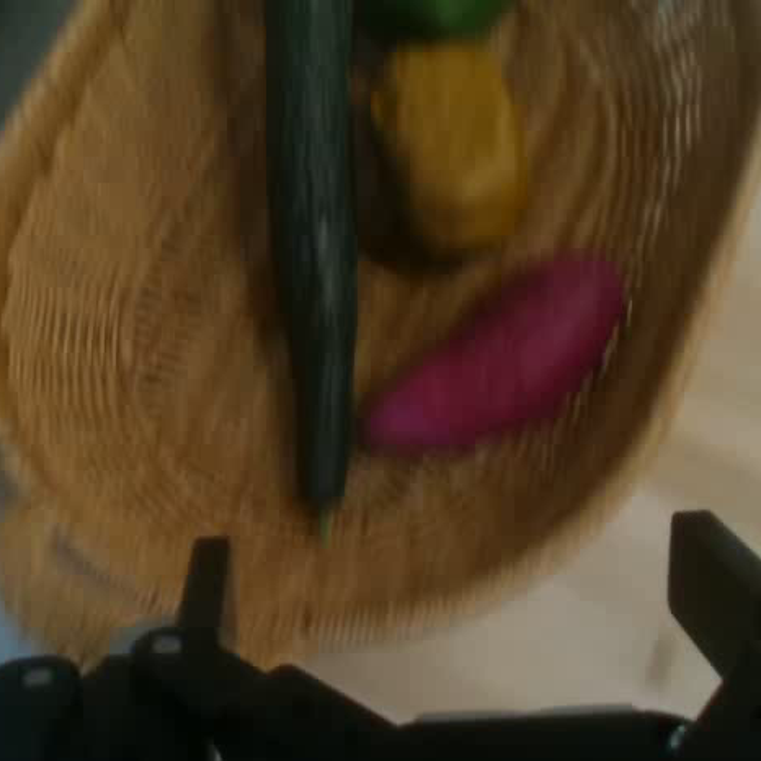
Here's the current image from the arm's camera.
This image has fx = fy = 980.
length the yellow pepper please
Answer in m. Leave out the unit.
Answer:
0.086
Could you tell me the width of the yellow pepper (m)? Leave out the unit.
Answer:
0.051
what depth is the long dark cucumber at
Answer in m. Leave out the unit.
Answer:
0.378
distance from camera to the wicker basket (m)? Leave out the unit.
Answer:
0.411
